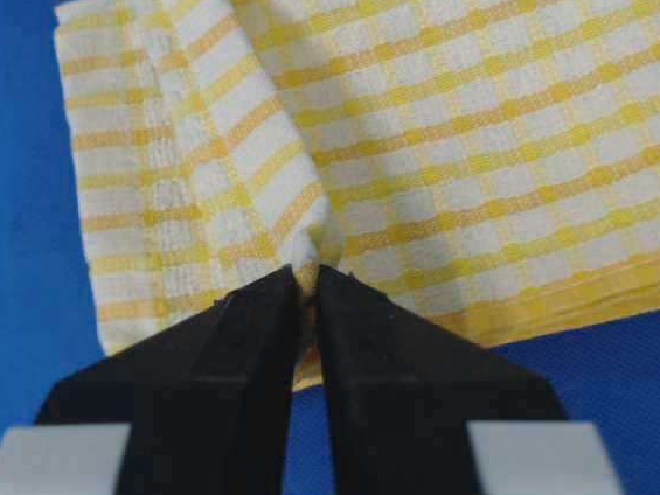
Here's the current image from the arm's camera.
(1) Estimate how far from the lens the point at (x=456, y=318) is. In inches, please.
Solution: 7.7 inches.
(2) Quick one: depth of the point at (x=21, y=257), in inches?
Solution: 9.0 inches.
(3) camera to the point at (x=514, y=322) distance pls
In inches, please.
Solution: 7.6 inches.
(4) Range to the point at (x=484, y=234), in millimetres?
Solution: 199 millimetres.
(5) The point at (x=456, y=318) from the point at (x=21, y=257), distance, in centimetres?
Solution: 13.1 centimetres.
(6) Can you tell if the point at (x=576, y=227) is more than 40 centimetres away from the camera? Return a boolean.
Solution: False
